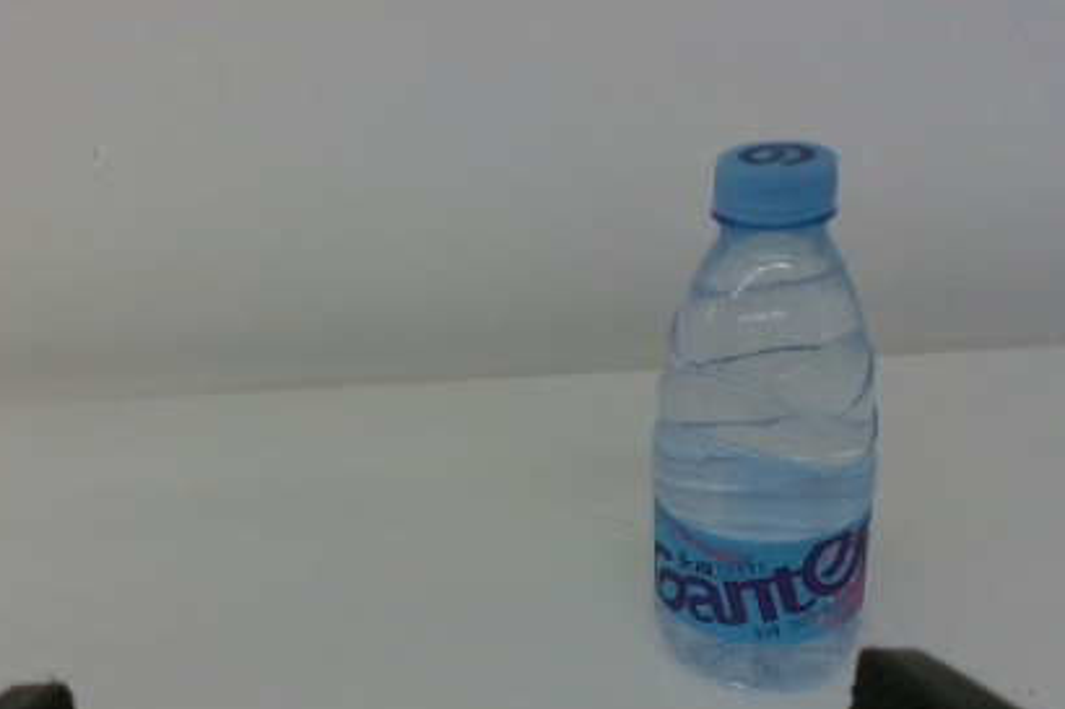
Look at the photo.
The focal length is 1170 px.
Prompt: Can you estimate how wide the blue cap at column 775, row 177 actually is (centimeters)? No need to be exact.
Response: 3 cm.

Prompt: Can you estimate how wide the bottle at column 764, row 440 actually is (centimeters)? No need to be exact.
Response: 6 cm.

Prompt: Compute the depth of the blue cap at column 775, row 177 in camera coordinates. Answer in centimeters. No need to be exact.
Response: 30 cm.

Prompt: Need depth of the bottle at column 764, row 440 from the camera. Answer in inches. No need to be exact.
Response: 13 in.

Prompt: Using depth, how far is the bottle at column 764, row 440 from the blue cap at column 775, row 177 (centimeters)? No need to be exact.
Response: 7 cm.

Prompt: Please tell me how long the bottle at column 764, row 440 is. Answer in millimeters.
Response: 159 mm.

